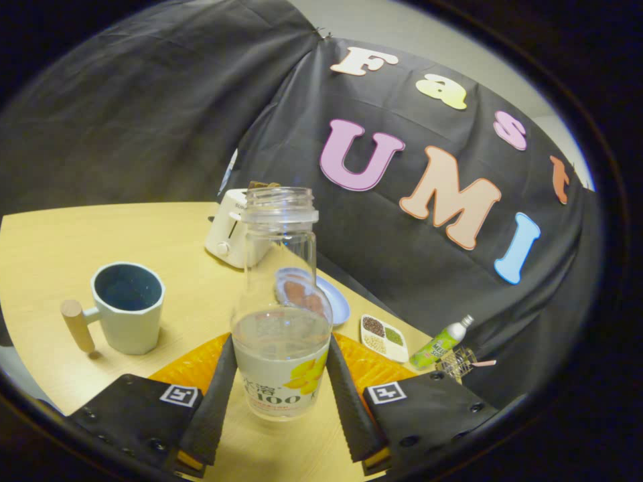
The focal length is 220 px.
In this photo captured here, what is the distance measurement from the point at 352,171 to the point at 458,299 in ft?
2.310

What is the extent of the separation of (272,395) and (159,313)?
0.474 ft

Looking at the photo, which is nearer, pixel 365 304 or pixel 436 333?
pixel 365 304

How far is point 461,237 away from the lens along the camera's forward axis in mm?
685

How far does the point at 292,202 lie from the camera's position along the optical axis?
0.102 meters

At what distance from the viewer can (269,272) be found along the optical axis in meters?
0.104

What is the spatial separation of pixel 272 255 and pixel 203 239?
0.516 metres

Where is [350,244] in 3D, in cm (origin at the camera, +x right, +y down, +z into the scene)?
(11.6, 1.3, 86.3)

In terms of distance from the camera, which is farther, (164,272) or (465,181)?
(465,181)

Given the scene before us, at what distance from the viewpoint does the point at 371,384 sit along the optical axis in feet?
0.254

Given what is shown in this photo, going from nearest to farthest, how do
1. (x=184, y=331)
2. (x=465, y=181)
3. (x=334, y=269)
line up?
(x=184, y=331) → (x=465, y=181) → (x=334, y=269)

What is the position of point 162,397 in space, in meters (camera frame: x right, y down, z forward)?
(-0.056, 0.068, 0.044)

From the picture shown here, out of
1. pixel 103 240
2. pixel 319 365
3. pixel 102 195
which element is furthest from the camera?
pixel 102 195

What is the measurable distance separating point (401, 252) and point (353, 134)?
1.878ft

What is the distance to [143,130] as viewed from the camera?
429 millimetres

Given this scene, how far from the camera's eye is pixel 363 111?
774 millimetres

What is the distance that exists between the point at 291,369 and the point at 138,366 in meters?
0.212

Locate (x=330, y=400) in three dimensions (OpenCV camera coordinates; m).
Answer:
(0.027, 0.263, 0.237)

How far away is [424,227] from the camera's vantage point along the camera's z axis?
0.737 m

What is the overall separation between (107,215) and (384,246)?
0.913 metres

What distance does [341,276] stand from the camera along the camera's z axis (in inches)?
35.05

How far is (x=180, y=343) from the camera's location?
0.713 feet

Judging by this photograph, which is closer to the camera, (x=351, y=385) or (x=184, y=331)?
(x=351, y=385)
